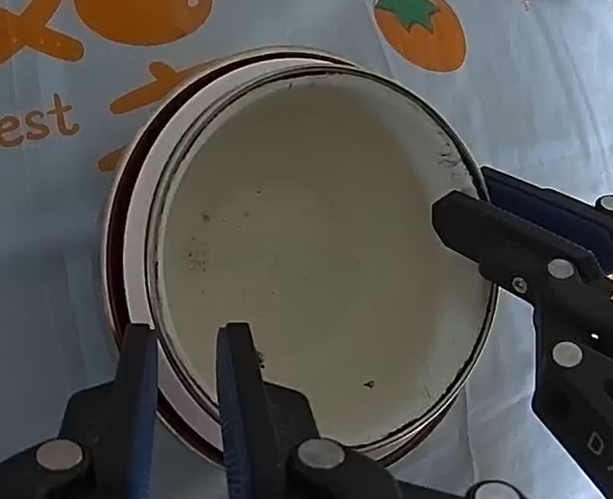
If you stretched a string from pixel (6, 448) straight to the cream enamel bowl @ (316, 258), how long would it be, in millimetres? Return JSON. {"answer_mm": 120}
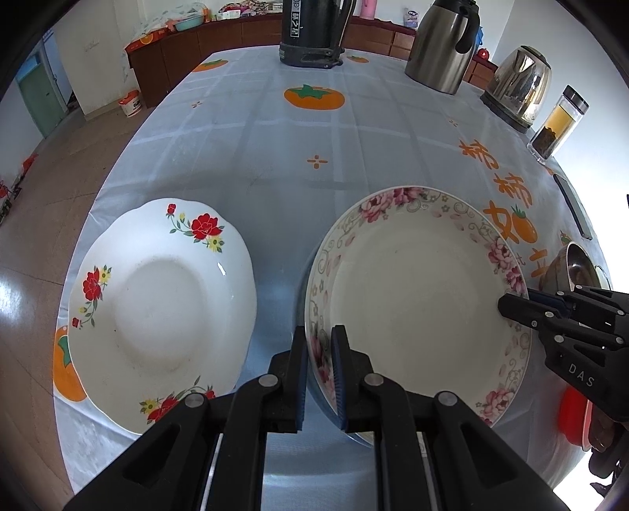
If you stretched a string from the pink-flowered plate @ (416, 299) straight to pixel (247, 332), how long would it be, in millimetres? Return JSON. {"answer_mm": 113}
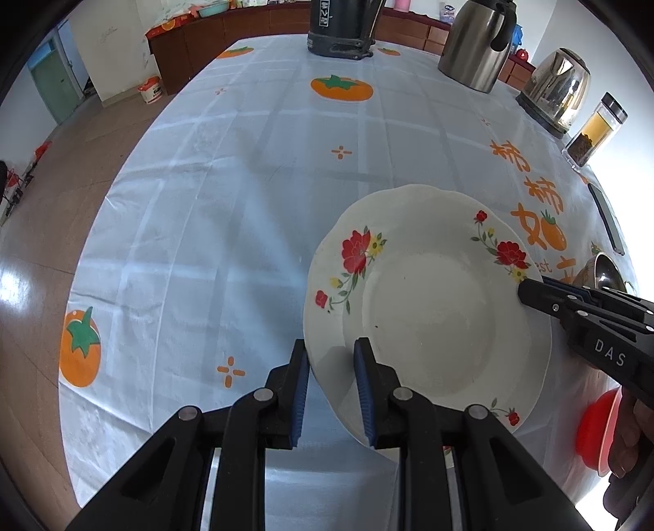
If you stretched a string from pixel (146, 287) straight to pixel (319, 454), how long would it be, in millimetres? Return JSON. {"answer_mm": 185}
